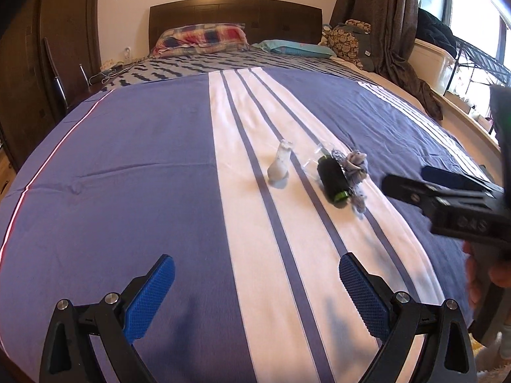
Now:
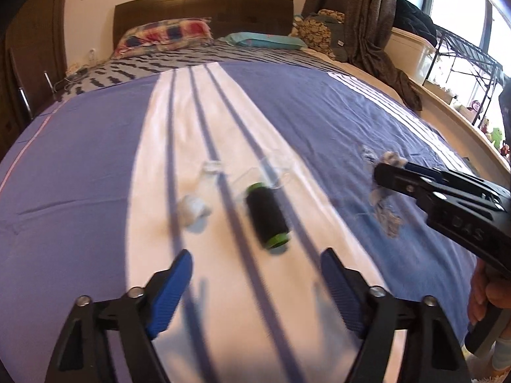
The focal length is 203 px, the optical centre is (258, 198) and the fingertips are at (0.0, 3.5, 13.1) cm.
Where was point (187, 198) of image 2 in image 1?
[277, 160]
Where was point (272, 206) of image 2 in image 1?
[339, 172]
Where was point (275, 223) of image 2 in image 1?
[342, 184]
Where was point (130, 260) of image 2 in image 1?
[226, 206]
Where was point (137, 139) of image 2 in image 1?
[210, 122]
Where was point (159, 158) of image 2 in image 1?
[235, 137]
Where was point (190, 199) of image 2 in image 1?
[279, 161]
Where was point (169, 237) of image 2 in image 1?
[258, 191]
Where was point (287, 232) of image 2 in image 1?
[349, 189]
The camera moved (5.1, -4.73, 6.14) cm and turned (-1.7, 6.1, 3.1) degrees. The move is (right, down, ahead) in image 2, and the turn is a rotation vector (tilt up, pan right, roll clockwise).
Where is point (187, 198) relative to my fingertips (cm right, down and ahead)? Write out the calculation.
Same point in image 1: (277, 160)
Lens distortion: small
With the camera's turn undone = (277, 160) rotated by (1.7, -6.1, -3.1) degrees = (253, 153)
Shift in x = 253 - 187 = 66 px
Pixels from centre = 253 - 258 = -5 px
Depth = (focal length * move right - pixels from centre * move ahead) / shift = (203 * 5.1 - (-5) * 6.14) / 66 = (1035.3 - (-30.7)) / 66 = 1066 / 66 = 16.2 cm
Right of the camera: about -5.9 cm
Down from the camera: about -0.1 cm
From the fingertips = (right, down, depth) - fingertips = (-5.9, -0.1, 16.2) - (0.0, 3.5, 13.1) = (-5.9, -3.6, 3.1) cm
Between the fingers? no
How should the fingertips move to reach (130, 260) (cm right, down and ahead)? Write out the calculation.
Same point in image 1: (226, 206)
Lens distortion: too large to triangulate
Depth by eye: about 13.6 cm
Right of the camera: about -10.4 cm
Down from the camera: about 5.0 cm
From the fingertips = (right, down, depth) - fingertips = (-10.4, 5.0, 13.6) - (0.0, 3.5, 13.1) = (-10.4, 1.5, 0.5) cm
Between the fingers? no
